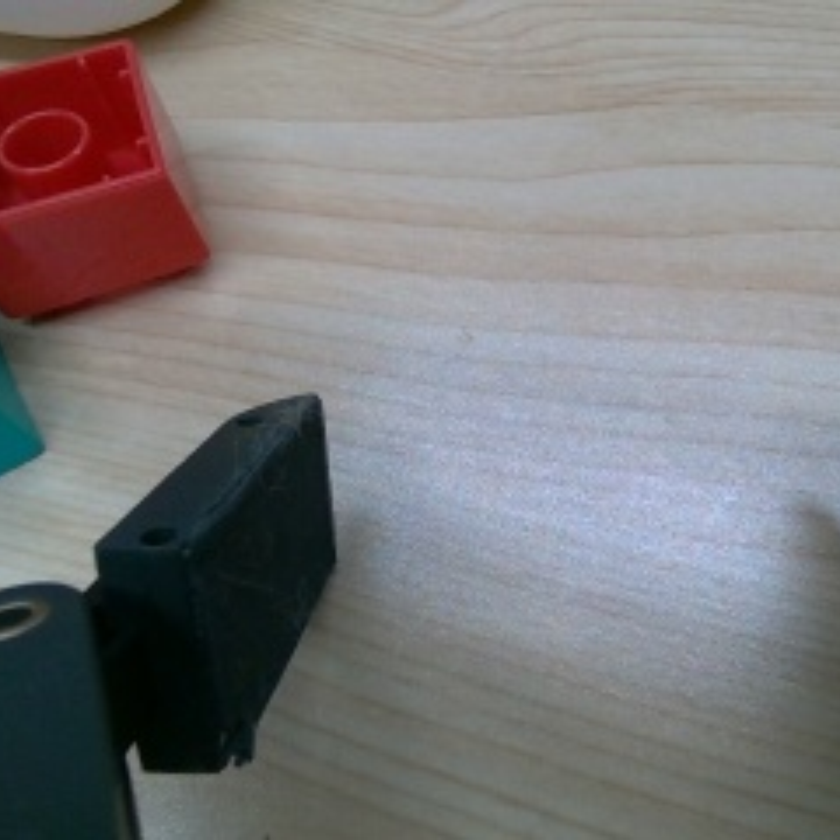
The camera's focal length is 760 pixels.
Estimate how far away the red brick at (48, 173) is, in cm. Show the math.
True size ~ 3.6 cm
Opposite edges: (19, 69), (84, 302)
Apparent size = sqrt((84 - 19)**2 + (302 - 69)**2) = 242 px
Distance from the camera = focal length * true size / apparent size = 760 * 3.6 / 242 = 11.3 cm
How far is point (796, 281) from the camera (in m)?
0.12
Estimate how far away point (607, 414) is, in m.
0.11
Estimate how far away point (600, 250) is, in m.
0.13
